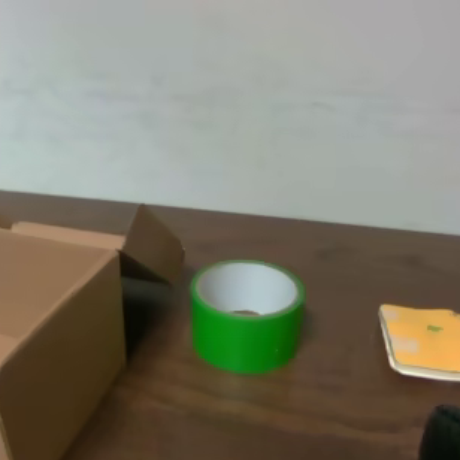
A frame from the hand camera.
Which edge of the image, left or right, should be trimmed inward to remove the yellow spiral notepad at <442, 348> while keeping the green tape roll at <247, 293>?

right

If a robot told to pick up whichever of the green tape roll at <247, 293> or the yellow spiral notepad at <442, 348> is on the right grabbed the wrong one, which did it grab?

the green tape roll

